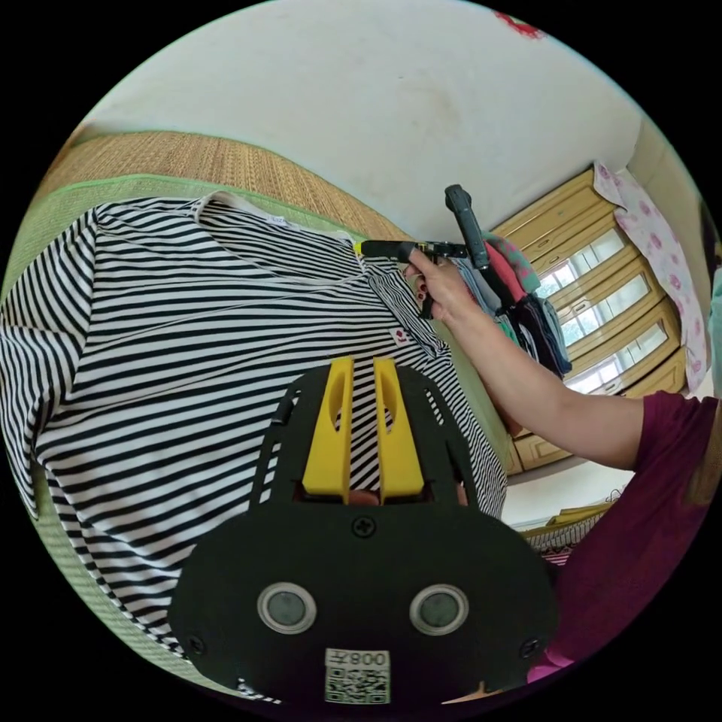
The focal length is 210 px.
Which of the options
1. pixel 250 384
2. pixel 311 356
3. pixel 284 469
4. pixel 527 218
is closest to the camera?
pixel 284 469

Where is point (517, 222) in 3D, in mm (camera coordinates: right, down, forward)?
(1236, -1155, 1179)

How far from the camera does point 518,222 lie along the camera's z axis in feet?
3.853

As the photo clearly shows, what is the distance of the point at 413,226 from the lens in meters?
1.006

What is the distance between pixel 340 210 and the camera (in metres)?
0.499

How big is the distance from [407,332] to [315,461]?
16.16 inches

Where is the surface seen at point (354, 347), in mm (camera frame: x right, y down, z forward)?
(-13, -29, 310)

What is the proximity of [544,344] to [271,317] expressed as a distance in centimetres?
120.8

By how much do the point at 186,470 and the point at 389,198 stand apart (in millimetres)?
1082

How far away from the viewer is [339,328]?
0.992 ft

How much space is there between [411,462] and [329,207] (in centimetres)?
61.2

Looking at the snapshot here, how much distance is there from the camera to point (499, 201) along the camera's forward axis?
3.289ft

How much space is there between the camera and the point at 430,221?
3.350 ft

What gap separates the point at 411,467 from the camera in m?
0.068

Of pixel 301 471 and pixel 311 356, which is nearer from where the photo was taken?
pixel 301 471

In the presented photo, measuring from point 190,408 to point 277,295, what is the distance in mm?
165

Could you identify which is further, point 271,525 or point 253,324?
point 253,324

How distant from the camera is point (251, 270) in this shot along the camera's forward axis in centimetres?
22.2

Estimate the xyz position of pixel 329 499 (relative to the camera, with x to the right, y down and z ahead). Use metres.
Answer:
(-0.011, 0.044, 0.062)

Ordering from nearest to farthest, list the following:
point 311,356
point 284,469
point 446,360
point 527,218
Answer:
point 284,469 < point 311,356 < point 446,360 < point 527,218

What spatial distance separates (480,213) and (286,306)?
159.1 cm

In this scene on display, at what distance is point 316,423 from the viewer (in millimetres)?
83

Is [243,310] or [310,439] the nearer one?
[310,439]
